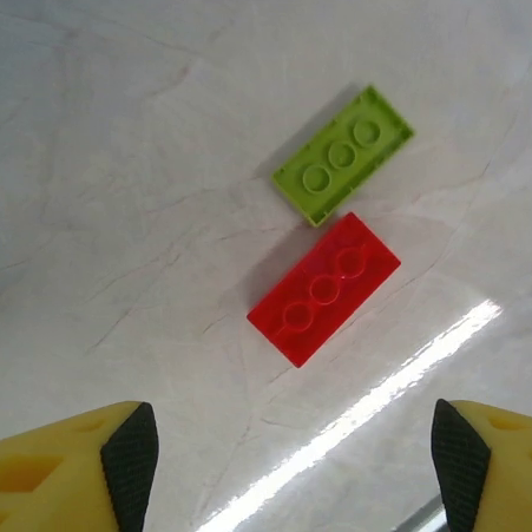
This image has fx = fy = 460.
<question>When the green brick at [342, 156] is moved to the red brick at [324, 288], is the motion up or down in the image?
A. up
B. down</question>
<answer>B.</answer>
<question>Hey, can you tell whether the gripper is left or right of the green brick at [342, 156] in this picture?
A. left
B. right</question>
<answer>A.</answer>
<question>Is the end effector offset to the right relative to the red brick at [324, 288]?
A. No
B. Yes</question>
<answer>A.</answer>
